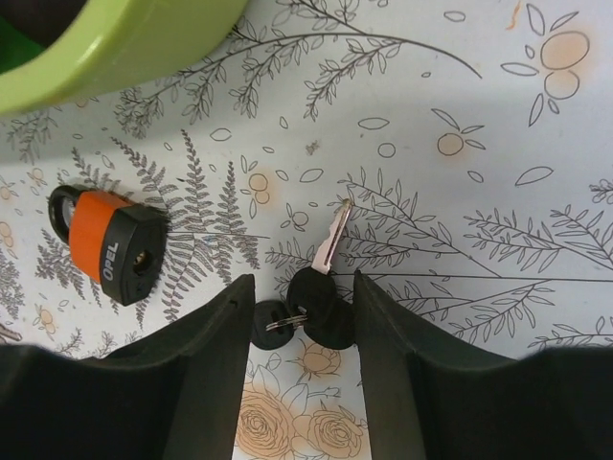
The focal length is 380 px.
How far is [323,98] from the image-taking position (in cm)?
14.5

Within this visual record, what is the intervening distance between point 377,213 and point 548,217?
0.191 feet

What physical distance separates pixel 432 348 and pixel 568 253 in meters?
0.082

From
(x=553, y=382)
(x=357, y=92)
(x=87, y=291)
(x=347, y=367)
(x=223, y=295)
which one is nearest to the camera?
(x=553, y=382)

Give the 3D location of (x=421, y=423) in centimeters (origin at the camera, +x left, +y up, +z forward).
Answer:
(-1.9, -3.1, 6.1)

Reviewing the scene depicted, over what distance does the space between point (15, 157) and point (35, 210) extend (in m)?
0.031

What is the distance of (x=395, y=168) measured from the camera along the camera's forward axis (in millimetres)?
141

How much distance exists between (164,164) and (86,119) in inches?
2.02

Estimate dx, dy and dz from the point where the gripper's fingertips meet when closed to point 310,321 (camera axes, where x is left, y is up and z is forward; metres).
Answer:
(-0.003, -0.017, 0.006)

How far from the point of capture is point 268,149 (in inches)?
6.20

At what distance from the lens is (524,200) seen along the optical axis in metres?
0.129

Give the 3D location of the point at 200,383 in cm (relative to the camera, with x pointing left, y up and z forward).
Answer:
(2.1, -3.0, 7.5)

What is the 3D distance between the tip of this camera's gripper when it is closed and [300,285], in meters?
0.007

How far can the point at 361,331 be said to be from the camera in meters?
0.127

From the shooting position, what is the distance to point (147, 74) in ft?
0.417

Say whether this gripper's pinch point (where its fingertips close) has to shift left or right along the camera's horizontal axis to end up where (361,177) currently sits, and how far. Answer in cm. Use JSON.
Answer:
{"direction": "right", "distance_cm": 2.3}

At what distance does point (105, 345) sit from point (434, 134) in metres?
0.212

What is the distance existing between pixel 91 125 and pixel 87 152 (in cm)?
1.5

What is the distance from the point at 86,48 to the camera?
0.081 meters

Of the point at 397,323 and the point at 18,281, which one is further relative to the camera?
the point at 18,281

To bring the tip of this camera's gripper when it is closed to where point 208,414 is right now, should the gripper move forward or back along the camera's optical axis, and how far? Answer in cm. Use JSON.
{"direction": "back", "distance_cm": 6.8}

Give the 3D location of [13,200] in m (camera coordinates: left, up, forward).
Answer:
(0.175, 0.020, 0.222)

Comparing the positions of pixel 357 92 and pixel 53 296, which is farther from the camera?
pixel 53 296

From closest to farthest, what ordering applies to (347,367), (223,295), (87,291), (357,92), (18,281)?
(223,295)
(357,92)
(347,367)
(87,291)
(18,281)

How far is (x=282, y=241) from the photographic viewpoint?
0.165 metres

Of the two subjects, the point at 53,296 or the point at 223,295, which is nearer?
the point at 223,295

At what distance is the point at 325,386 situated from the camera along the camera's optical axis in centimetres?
17.4
